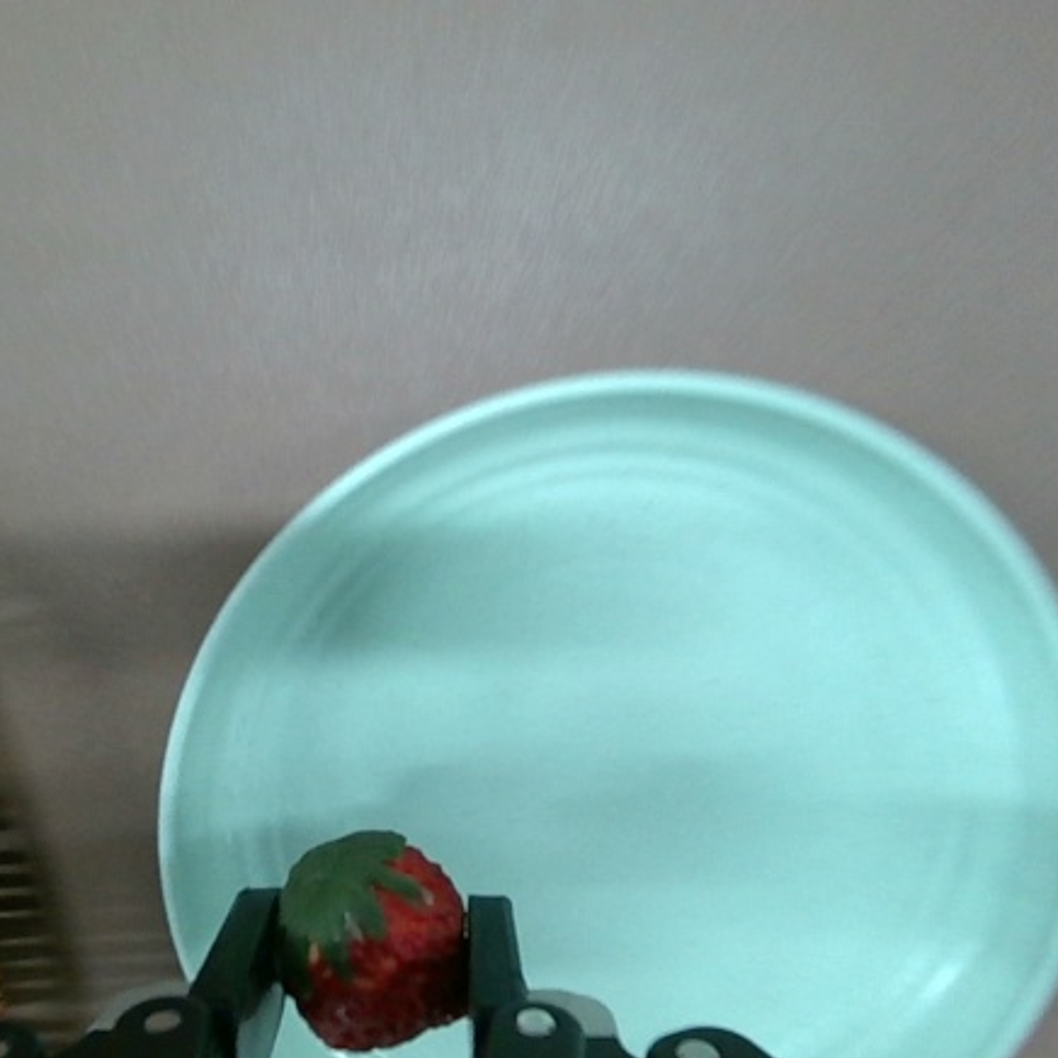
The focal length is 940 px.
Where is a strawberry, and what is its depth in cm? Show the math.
Position in the image: (370, 911)
Opposite edges: (367, 833), (377, 1047)
Size in the image = sqrt((377 - 367)**2 + (1047 - 833)**2) = 214 px
Real size ~ 3.2 cm
Depth = focal length * real size / size in the image = 940 * 3.2 / 214 = 14.1 cm
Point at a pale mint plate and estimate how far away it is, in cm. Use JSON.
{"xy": [717, 685], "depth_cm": 21.2}
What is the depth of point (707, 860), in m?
0.221
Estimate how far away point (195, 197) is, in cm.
19.7
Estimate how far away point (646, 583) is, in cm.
20.8
